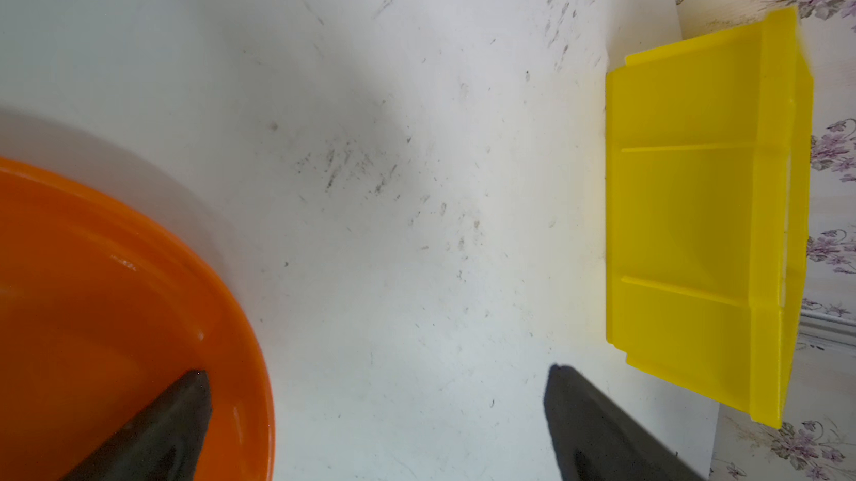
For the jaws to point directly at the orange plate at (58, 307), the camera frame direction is up.
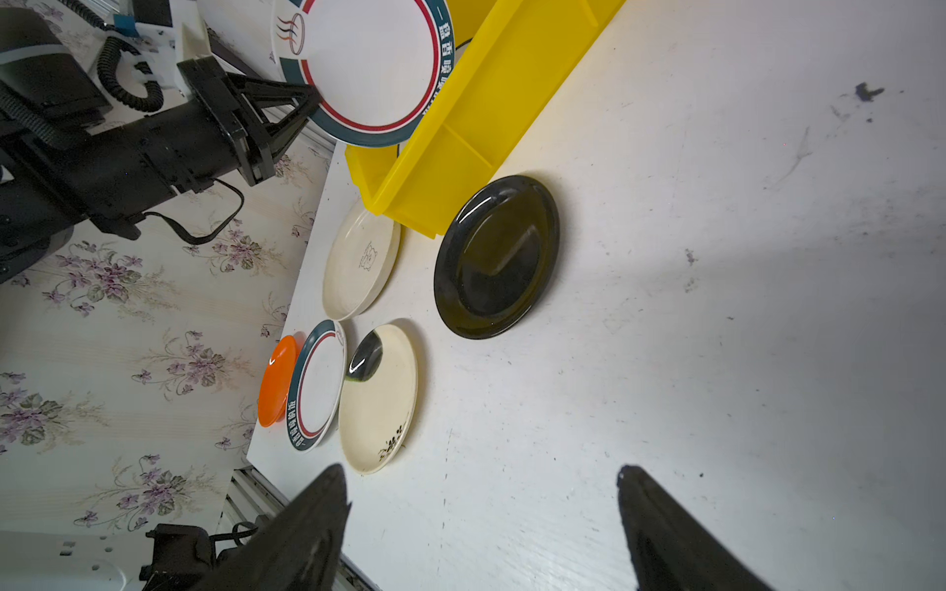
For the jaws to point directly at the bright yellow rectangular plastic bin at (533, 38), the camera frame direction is up.
